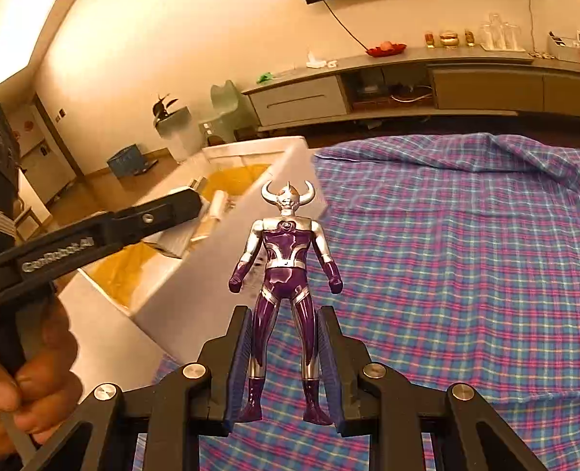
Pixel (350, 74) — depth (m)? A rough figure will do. 1.5 metres.
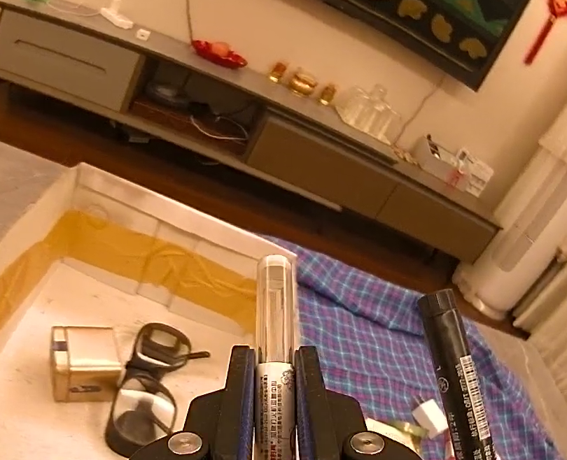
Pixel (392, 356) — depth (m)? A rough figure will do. 0.6 metres.
